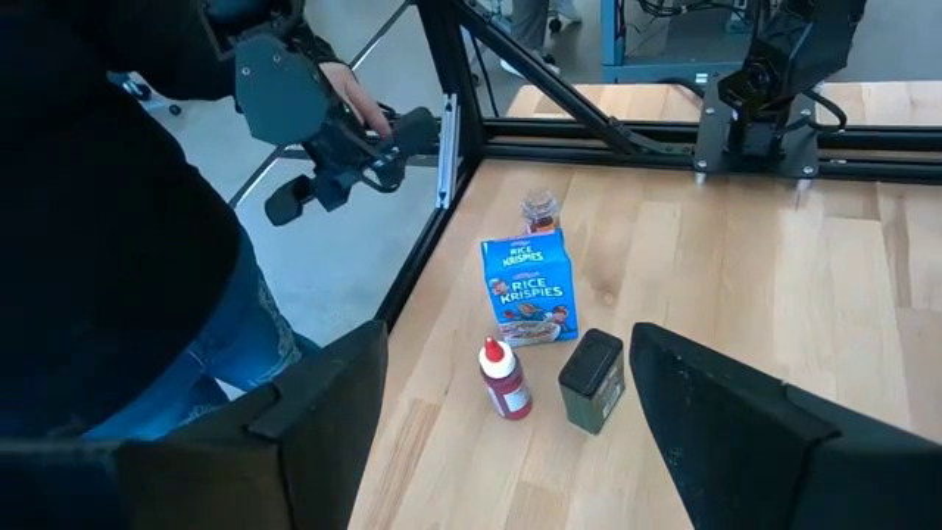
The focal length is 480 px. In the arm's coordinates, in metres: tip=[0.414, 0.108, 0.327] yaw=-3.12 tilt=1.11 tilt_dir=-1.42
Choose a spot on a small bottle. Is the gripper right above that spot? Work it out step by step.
Small bottle: pixel (502, 370)
Where the gripper would land: below the picture
Gap right in the picture: about -0.045 m
Gap up in the picture: about 0.134 m
Picture right, in the arm's axes = (cos(yaw), sin(yaw)) = (cos(-3.12), sin(-3.12)) = (-1.000, -0.022)
Picture up, in the arm's axes = (-sin(yaw), cos(yaw)) = (0.022, -1.000)
Move = gap right * picture right + gap up * picture up = -0.045 * (-1.000, -0.022) + 0.134 * (0.022, -1.000) = (0.048, -0.133) m
Goal = tip + move = (0.414, 0.108) + (0.048, -0.133) = (0.462, -0.025) m
Length of the move = sqrt(0.048^2 + (-0.133)^2) = 0.141 m
Lined up (within 0.02 m)? 0.141 >= 0.02, so no
